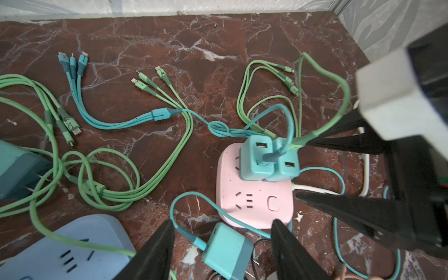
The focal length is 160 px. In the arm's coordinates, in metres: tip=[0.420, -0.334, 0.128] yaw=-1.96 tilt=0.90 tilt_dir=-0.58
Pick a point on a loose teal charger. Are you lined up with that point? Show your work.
Loose teal charger: at (227, 250)
Where the gripper would land if lowered straight down: (200, 221)
Offset right in the picture ≈ 0.028 m
Offset up in the picture ≈ -0.026 m
Picture right, in the arm's axes = (cos(yaw), sin(yaw)) = (cos(-1.96), sin(-1.96)) = (-0.379, -0.925)
Picture up, in the arm's axes = (-sin(yaw), cos(yaw)) = (0.925, -0.379)
Move = offset right × picture right + offset up × picture up = 0.028 × (-0.379, -0.925) + (-0.026) × (0.925, -0.379) = (-0.035, -0.016) m
Goal = tip + move = (0.420, -0.334) + (-0.035, -0.016) = (0.385, -0.350) m
Distance to move = √((-0.035)² + (-0.016)²) = 0.038 m
Lined up (within 0.02 m)? 0.038 ≥ 0.02, so no
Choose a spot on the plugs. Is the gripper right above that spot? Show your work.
Plugs: at (254, 160)
Where the gripper would land if lowered straight down: (200, 221)
Offset right in the picture ≈ 0.044 m
Offset up in the picture ≈ 0.054 m
Picture right, in the arm's axes = (cos(yaw), sin(yaw)) = (cos(-1.96), sin(-1.96)) = (-0.379, -0.925)
Picture up, in the arm's axes = (-sin(yaw), cos(yaw)) = (0.925, -0.379)
Move = offset right × picture right + offset up × picture up = 0.044 × (-0.379, -0.925) + 0.054 × (0.925, -0.379) = (0.033, -0.061) m
Goal = tip + move = (0.420, -0.334) + (0.033, -0.061) = (0.453, -0.395) m
Distance to move = √(0.033² + (-0.061)²) = 0.069 m
Lined up (within 0.02 m)? 0.069 ≥ 0.02, so no
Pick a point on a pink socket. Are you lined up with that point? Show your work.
Pink socket: at (254, 201)
Where the gripper would land if lowered straight down: (200, 221)
Offset right in the picture ≈ 0.062 m
Offset up in the picture ≈ 0.021 m
Picture right, in the arm's axes = (cos(yaw), sin(yaw)) = (cos(-1.96), sin(-1.96)) = (-0.379, -0.925)
Picture up, in the arm's axes = (-sin(yaw), cos(yaw)) = (0.925, -0.379)
Move = offset right × picture right + offset up × picture up = 0.062 × (-0.379, -0.925) + 0.021 × (0.925, -0.379) = (-0.004, -0.065) m
Goal = tip + move = (0.420, -0.334) + (-0.004, -0.065) = (0.416, -0.399) m
Distance to move = √((-0.004)² + (-0.065)²) = 0.065 m
Lined up (within 0.02 m)? 0.065 ≥ 0.02, so no
